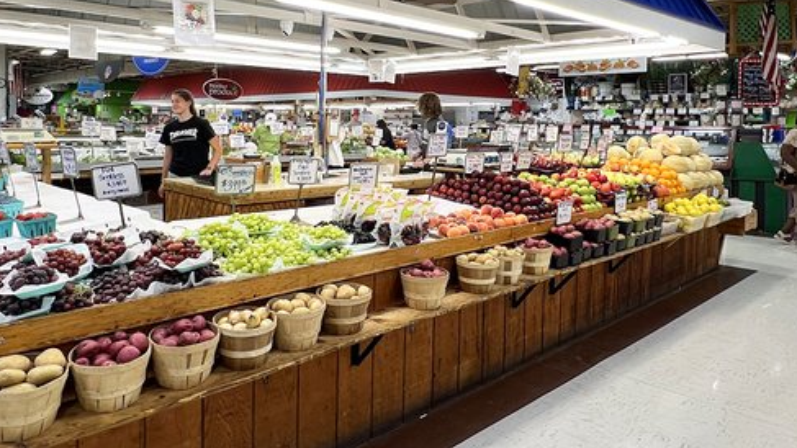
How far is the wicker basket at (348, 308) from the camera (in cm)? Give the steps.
Edges: (318, 295), (372, 295)
Actual size: about 26.8 cm
Size in pixels = 372 - 318 = 54 px
Focal length: about 590 px
Distance from the camera = focal length * actual size / size in pixels = 590 * 26.8 / 54 = 292.8 cm
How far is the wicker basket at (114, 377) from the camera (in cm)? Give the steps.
Edges: (71, 373), (147, 373)
Actual size: about 27.4 cm
Size in pixels = 147 - 71 = 76 px
Distance from the camera = focal length * actual size / size in pixels = 590 * 27.4 / 76 = 212.7 cm
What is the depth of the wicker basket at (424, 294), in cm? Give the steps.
Edges: (400, 280), (448, 280)
Actual size: about 27.2 cm
Size in pixels = 448 - 400 = 48 px
Distance from the camera = focal length * actual size / size in pixels = 590 * 27.2 / 48 = 334.3 cm
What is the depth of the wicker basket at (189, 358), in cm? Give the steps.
Edges: (151, 360), (215, 360)
Actual size: about 25.0 cm
Size in pixels = 215 - 151 = 64 px
Distance from the camera = focal length * actual size / size in pixels = 590 * 25.0 / 64 = 230.5 cm
